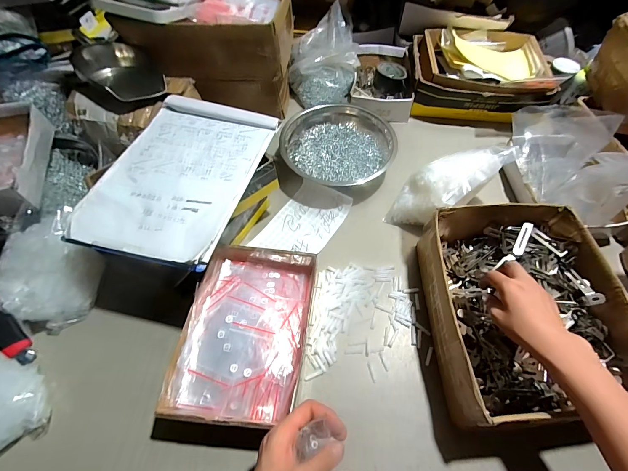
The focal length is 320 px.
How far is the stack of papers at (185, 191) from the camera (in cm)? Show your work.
Opposite edges: (67, 237), (277, 120)
True span ≈ 38.7 cm
Span in the image = sqrt((277 - 67)^2 + (237 - 120)^2) = 240 px
Distance = focal length * true span / span in the image = 320 * 38.7 / 240 = 51.6 cm
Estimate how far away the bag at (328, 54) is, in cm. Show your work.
Opposite edges: (336, 0), (336, 104)
True span ≈ 26.9 cm
Span in the image = 104 - 0 = 104 px
Distance = focal length * true span / span in the image = 320 * 26.9 / 104 = 82.8 cm
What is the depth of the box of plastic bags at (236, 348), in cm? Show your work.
Opposite edges: (251, 247), (223, 423)
True span ≈ 27.9 cm
Span in the image = sqrt((251 - 223)^2 + (423 - 247)^2) = 178 px
Distance = focal length * true span / span in the image = 320 * 27.9 / 178 = 50.2 cm
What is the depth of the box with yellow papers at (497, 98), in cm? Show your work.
Opposite edges: (414, 76), (564, 76)
True span ≈ 39.7 cm
Span in the image = 564 - 414 = 150 px
Distance = focal length * true span / span in the image = 320 * 39.7 / 150 = 84.7 cm
